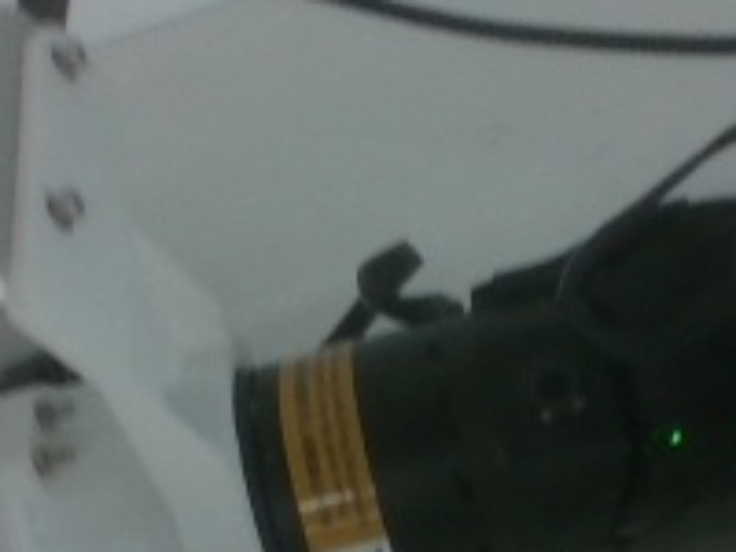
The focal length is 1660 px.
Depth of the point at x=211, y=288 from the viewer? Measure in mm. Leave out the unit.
553

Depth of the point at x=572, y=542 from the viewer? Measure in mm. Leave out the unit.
308

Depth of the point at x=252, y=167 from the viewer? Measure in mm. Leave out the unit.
607

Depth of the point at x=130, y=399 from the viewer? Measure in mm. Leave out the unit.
286

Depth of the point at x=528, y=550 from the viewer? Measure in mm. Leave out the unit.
309

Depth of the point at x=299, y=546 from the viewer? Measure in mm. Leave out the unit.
311

